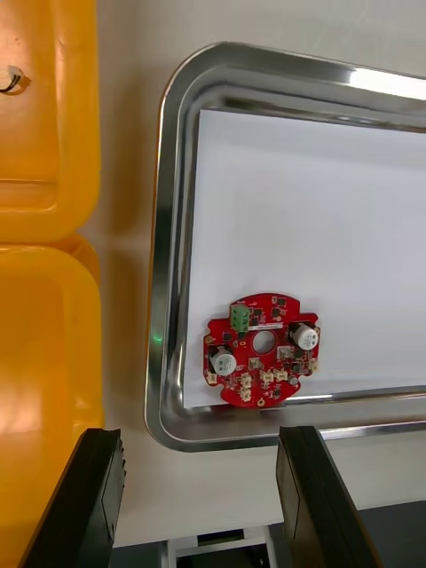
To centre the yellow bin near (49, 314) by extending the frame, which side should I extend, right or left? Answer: left
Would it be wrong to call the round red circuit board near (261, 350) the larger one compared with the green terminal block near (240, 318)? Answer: no
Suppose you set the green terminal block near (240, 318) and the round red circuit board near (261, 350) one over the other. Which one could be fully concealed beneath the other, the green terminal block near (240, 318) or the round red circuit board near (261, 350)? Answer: the green terminal block
